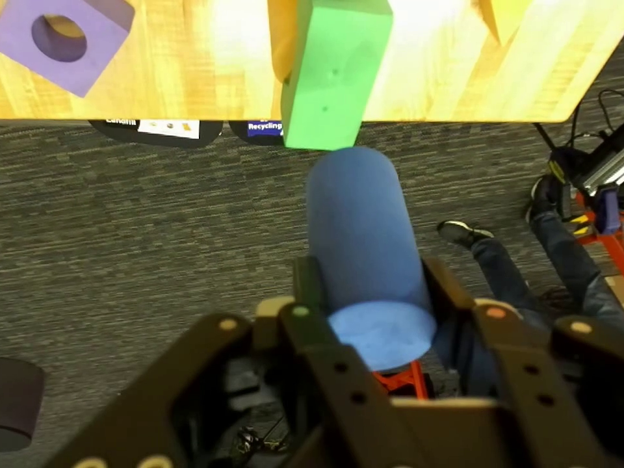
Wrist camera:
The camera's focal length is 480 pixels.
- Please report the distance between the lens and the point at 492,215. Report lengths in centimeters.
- It's roughly 244.6 centimeters from the lens.
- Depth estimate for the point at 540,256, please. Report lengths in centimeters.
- 277.1 centimeters from the camera.
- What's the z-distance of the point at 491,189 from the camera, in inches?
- 89.8 inches or so.
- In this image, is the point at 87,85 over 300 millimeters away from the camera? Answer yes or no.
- yes
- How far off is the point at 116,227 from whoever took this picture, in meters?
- Roughly 2.254 meters.
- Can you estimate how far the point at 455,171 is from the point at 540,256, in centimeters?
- Estimated: 98.1 centimeters.
